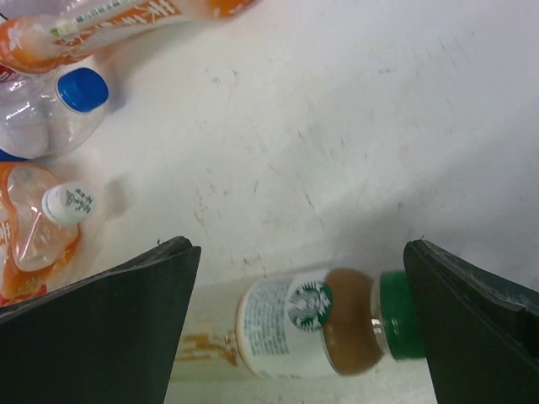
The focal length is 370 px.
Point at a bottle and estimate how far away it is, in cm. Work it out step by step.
Pixel: (38, 115)
Opposite edges: (18, 80), (36, 157)
Span in pixels = sqrt((36 - 18)^2 + (157 - 80)^2) = 79 px
Physical span ≈ 6.3 cm
Distance from the camera = focal length * physical span / span in pixels = 370 * 6.3 / 79 = 29.5 cm
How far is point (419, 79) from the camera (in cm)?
19.6
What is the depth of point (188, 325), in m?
0.196
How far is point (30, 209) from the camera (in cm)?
27.7
